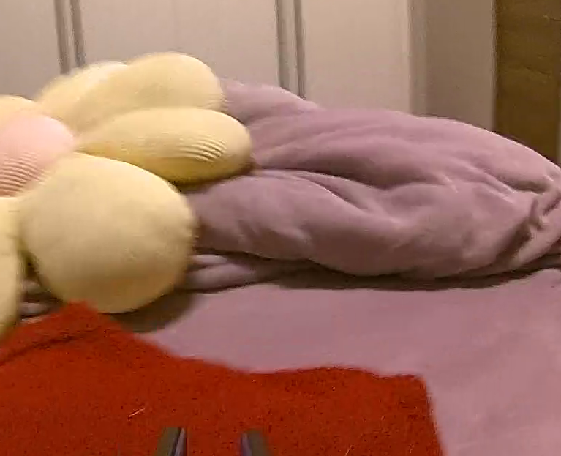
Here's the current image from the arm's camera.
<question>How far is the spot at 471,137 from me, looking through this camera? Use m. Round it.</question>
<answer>About 0.57 m.</answer>
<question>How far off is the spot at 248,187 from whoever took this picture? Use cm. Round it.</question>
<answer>About 54 cm.</answer>
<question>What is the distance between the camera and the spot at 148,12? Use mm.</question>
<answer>About 1818 mm.</answer>
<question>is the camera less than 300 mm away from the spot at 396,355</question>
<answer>No.</answer>
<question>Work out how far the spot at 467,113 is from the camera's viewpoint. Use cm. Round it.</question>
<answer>About 353 cm.</answer>
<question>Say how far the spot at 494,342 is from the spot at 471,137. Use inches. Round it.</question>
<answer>About 10 in.</answer>
